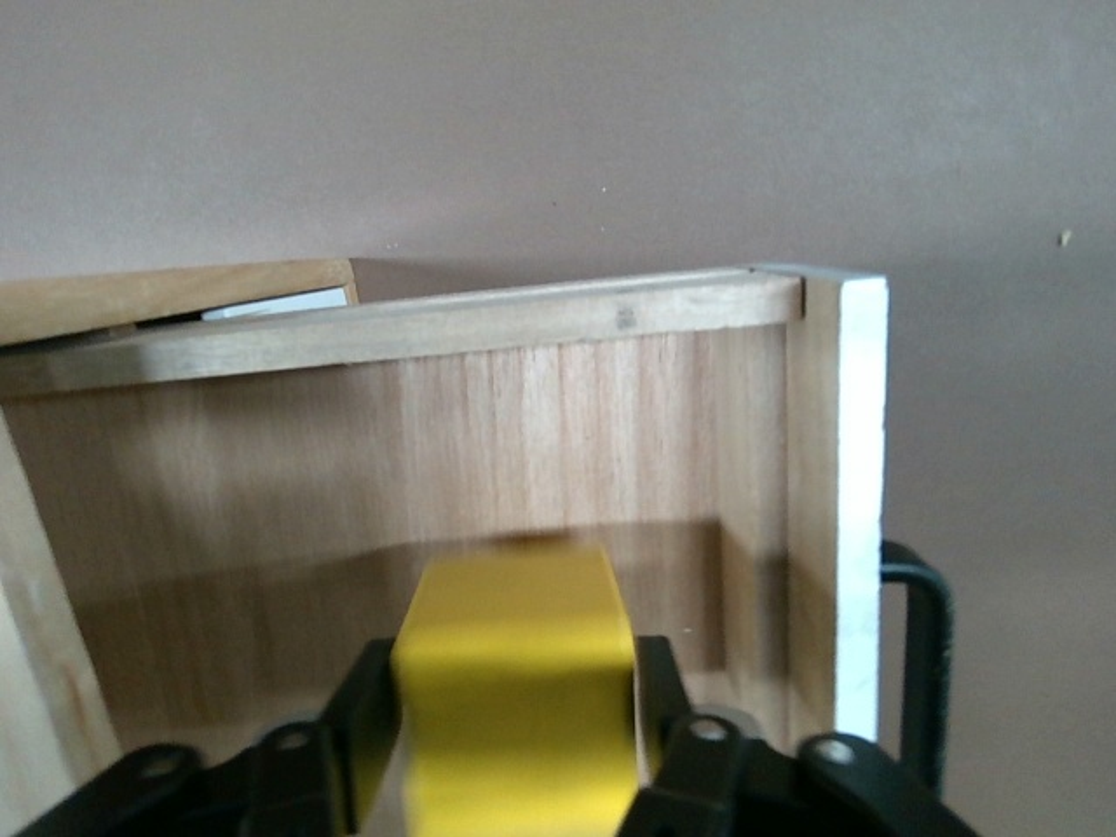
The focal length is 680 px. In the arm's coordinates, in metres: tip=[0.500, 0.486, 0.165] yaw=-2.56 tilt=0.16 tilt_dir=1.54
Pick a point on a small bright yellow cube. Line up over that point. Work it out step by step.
Small bright yellow cube: at (511, 684)
Where the gripper would land: (517, 666)
Offset right in the image ≈ 0.004 m
Offset up in the image ≈ 0.014 m (measured in the arm's xy plane; from this camera angle, the point appears below the landing spot)
Image right, in the arm's axes = (cos(yaw), sin(yaw)) = (cos(-2.56), sin(-2.56)) = (-0.836, -0.549)
Image up, in the arm's axes = (-sin(yaw), cos(yaw)) = (0.549, -0.836)
Move = offset right * image right + offset up * image up = 0.004 * (-0.836, -0.549) + 0.014 * (0.549, -0.836) = (0.004, -0.014) m
Goal = tip + move = (0.500, 0.486) + (0.004, -0.014) = (0.504, 0.472) m
Length of the move = sqrt(0.004^2 + (-0.014)^2) = 0.015 m
Lined up before the move (within 0.02 m)? 0.015 < 0.02, so yes
